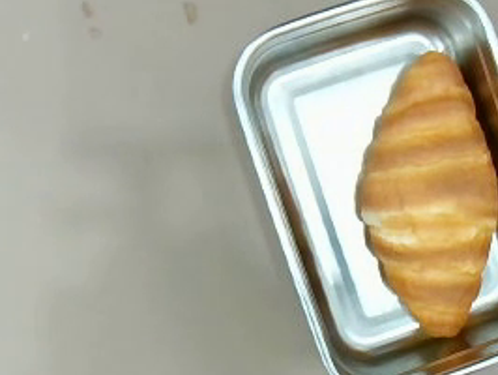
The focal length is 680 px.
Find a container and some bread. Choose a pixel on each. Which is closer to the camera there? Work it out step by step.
Container: pixel (315, 79), depth ≈ 35.6 cm
Bread: pixel (427, 194), depth ≈ 32.2 cm
Depths: 32.2 < 35.6
Answer: bread
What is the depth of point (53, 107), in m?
0.355
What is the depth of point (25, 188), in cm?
36.0
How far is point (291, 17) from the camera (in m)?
0.353
